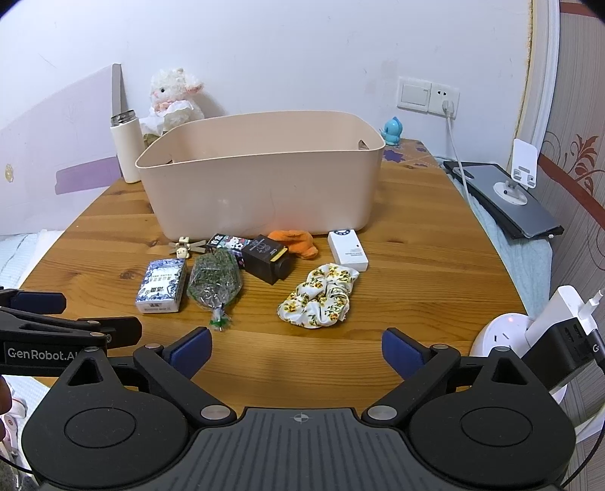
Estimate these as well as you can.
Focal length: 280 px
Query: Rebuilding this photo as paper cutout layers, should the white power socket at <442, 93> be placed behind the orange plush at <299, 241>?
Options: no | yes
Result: yes
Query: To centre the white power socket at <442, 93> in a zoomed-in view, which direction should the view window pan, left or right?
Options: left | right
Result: right
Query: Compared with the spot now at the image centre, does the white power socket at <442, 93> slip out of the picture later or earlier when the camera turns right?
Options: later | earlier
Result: later
